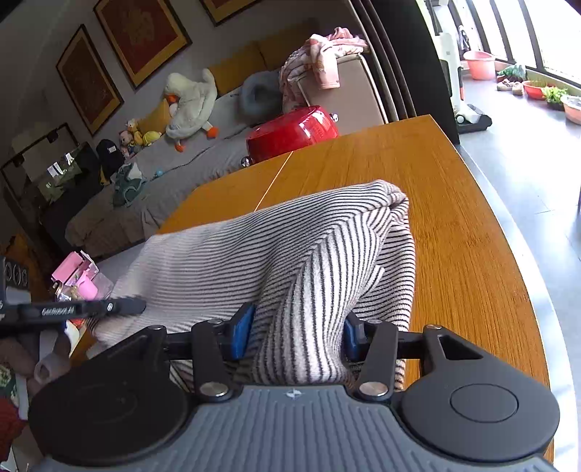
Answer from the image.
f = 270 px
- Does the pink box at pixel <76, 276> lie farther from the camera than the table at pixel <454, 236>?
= Yes
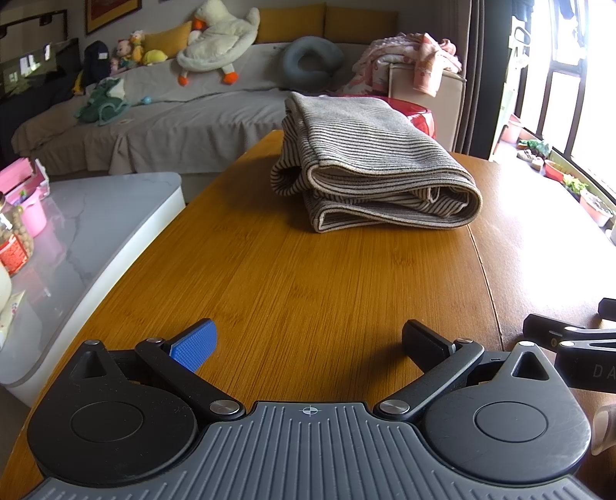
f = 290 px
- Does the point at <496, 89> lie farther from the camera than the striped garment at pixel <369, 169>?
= Yes
